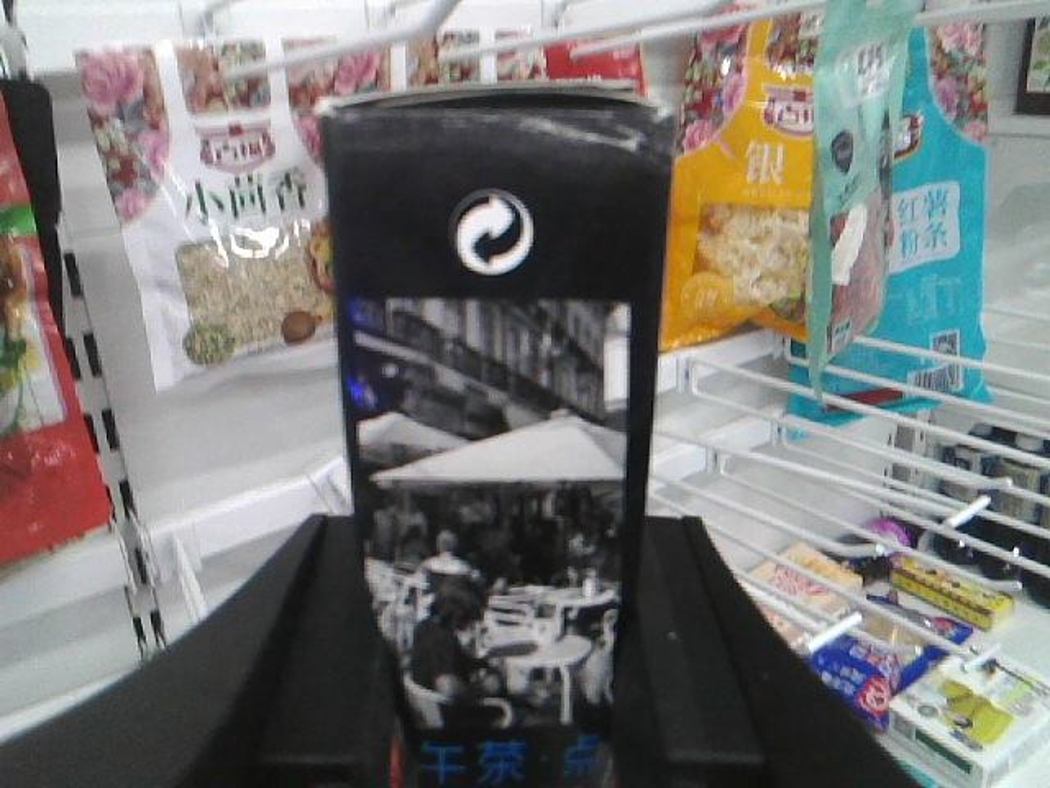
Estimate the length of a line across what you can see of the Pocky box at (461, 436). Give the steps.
True size ≈ 3.1 cm
Edge pixels: (346, 436), (648, 436)
Size in the image = 648 − 346 = 302 px
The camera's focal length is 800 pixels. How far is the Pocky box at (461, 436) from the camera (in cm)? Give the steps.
Distance = focal length × true size ÷ size in the image = 800 × 3.1 ÷ 302 = 8.2 cm
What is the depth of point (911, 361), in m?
0.795
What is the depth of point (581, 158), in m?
0.077
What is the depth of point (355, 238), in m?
0.077
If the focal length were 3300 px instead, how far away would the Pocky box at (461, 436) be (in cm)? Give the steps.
Distance = focal length × true size ÷ size in the image = 3300 × 3.1 ÷ 302 = 33.9 cm
